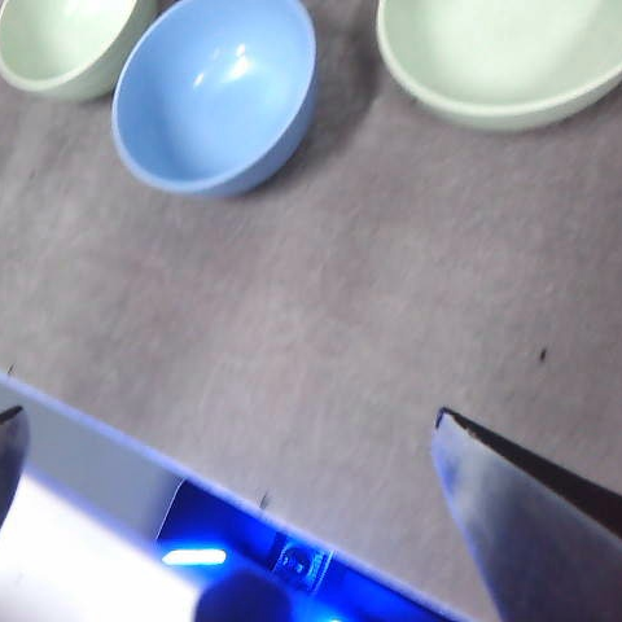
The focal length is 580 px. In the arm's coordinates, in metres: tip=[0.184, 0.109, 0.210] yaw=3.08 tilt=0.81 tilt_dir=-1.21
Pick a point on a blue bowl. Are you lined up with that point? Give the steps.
Blue bowl: at (214, 92)
Spot straight below the gripper: (392, 495)
Gap right in the picture ≈ -0.098 m
Gap up in the picture ≈ 0.271 m
Picture right, in the arm's axes = (cos(yaw), sin(yaw)) = (cos(3.08), sin(3.08)) = (-0.998, 0.062)
Picture up, in the arm's axes = (-sin(yaw), cos(yaw)) = (-0.062, -0.998)
Move = gap right · picture right + gap up · picture up = -0.098 · (-0.998, 0.062) + 0.271 · (-0.062, -0.998) = (0.081, -0.277) m
Target = tip + move = (0.184, 0.109) + (0.081, -0.277) = (0.265, -0.168) m
Distance to move = √(0.081² + (-0.277)²) = 0.289 m
Lined up (within 0.02 m)? 0.289 ≥ 0.02, so no
